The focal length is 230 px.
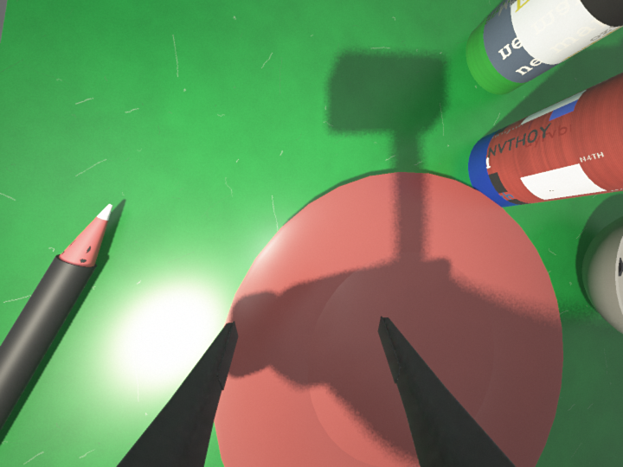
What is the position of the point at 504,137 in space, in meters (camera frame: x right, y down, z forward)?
(0.131, -0.065, 0.159)

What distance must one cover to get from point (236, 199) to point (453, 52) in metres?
0.203

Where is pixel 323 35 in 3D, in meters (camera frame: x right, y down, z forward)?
(0.008, -0.135, 0.160)

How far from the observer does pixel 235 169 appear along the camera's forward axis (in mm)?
144

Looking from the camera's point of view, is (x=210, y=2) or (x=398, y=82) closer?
(x=210, y=2)

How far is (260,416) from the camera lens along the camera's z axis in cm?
13.1

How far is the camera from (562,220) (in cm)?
20.4

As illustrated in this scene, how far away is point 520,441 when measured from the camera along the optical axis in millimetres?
171

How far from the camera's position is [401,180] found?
0.154 metres

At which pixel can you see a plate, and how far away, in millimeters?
[408, 275], 164 millimeters

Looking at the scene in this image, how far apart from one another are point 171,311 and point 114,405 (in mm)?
55

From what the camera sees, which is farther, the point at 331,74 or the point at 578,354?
the point at 578,354

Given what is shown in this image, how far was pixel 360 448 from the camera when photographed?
0.152 m

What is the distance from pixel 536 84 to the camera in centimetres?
20.3

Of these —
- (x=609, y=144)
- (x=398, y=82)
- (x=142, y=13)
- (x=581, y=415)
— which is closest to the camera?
(x=609, y=144)

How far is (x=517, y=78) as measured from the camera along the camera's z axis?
0.173m

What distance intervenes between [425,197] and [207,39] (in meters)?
0.170

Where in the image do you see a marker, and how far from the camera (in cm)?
(47, 312), 10.9 cm

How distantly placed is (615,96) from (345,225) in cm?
13.9
